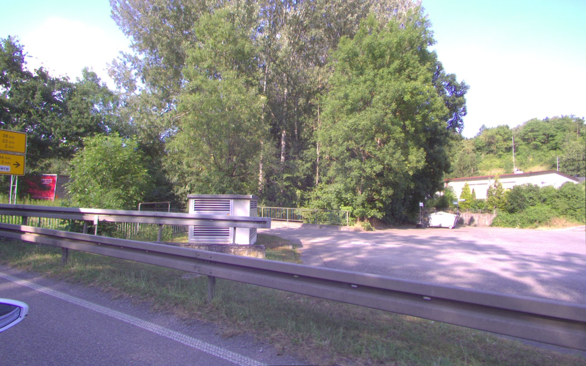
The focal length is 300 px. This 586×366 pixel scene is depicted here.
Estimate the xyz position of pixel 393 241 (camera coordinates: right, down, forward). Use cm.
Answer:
(512, 260, 1535)

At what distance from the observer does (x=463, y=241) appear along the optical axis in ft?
52.2

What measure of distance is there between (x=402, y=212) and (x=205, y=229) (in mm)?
20302

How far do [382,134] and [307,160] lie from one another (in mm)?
11377

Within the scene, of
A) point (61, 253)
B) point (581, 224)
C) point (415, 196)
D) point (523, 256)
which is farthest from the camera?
point (581, 224)

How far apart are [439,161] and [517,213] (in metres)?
22.5

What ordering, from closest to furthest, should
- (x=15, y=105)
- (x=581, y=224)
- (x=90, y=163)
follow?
1. (x=90, y=163)
2. (x=15, y=105)
3. (x=581, y=224)

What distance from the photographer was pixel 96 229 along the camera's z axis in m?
7.73

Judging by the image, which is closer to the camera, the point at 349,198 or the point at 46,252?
the point at 46,252

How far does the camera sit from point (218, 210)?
997cm

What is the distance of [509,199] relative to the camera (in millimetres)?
41959

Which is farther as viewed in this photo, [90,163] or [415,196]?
[415,196]

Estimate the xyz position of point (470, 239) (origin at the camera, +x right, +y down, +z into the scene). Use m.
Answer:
(9.94, 2.77, 16.78)

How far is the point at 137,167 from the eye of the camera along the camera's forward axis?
15274 millimetres

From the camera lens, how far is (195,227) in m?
9.91

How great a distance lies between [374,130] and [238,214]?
1219cm

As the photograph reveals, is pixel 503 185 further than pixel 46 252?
Yes

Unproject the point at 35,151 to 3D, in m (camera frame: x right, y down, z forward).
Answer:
(-18.95, -2.61, 22.02)

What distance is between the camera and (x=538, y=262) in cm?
1047

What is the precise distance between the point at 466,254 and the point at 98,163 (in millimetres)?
16780

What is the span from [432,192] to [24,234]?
28.3 m

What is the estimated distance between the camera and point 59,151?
66.7 feet

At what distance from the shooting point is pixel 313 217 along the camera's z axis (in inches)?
1152
